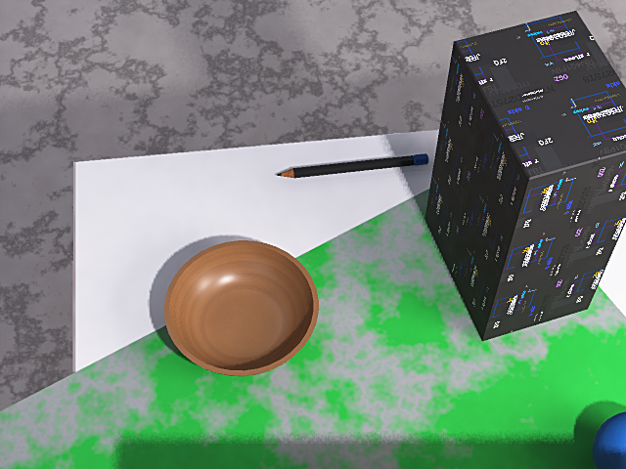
Question: How far is the box seen at (529, 172) from where the picture was taken (millimetres)?
Answer: Approximately 507 mm

Question: How far into the scene is pixel (31, 24), counting from the camera (millimetres)?
Answer: Approximately 1654 mm

Question: Find the distance between the pencil seen at (356, 166) and pixel (216, 312). [millimetres]
Answer: Approximately 134 mm

Question: Which of pixel (473, 230) or the pencil seen at (356, 166) is the shorter distance from the camera?
Answer: Pixel (473, 230)

Question: what depth is the bowl seen at (241, 308) at
[millimetres]
Answer: Approximately 647 mm

Question: distance from the box seen at (529, 172) to the bowl seen at (241, 308) (millimetres)?
Answer: Approximately 211 mm

